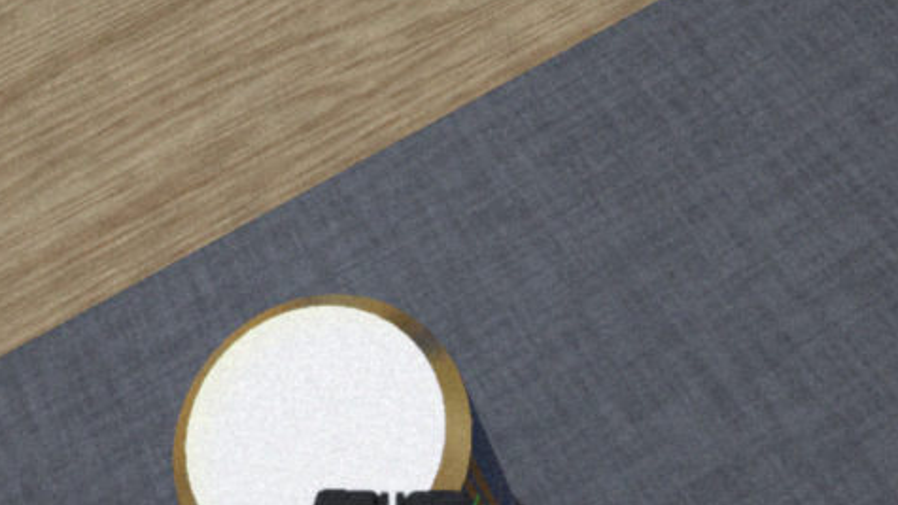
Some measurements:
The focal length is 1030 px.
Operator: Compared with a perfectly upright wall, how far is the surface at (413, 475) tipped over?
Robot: 90°
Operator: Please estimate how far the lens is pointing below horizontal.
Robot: 64°
